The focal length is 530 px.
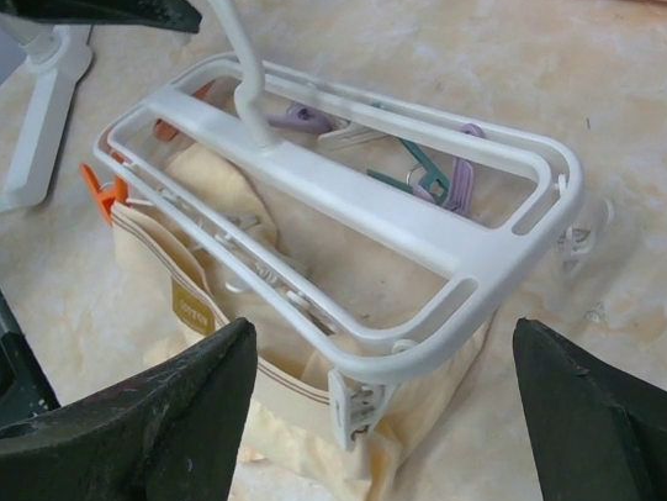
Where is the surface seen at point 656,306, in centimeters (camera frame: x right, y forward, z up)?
(15.9, 24.3, -2.8)

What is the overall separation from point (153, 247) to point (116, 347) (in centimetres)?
9.3

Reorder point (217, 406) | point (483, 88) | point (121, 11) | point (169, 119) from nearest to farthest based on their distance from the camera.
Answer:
point (217, 406), point (121, 11), point (483, 88), point (169, 119)

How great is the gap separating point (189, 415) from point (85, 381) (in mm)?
332

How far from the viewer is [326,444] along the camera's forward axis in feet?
0.83

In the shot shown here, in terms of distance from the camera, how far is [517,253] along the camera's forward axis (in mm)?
192

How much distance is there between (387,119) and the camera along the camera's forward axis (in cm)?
29.5

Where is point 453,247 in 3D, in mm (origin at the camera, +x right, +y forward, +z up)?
(47, 206, 1)

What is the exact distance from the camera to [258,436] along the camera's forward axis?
285 millimetres

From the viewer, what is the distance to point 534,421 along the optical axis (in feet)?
0.40

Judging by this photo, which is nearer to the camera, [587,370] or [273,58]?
[587,370]

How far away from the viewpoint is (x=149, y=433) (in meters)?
0.09

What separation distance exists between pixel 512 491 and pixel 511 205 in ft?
0.51

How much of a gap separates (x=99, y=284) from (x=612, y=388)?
1.348 feet

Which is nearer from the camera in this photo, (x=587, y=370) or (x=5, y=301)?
(x=587, y=370)

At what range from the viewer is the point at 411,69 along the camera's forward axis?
0.38 m

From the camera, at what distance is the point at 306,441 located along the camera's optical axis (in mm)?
260

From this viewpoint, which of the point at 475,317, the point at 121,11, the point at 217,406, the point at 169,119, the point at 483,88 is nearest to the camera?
the point at 217,406

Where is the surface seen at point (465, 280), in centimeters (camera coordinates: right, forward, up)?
(4.9, 19.4, -1.1)

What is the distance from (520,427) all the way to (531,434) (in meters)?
0.14

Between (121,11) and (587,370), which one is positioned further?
(121,11)

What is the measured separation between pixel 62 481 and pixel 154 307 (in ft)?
1.12

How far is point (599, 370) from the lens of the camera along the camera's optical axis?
0.10m
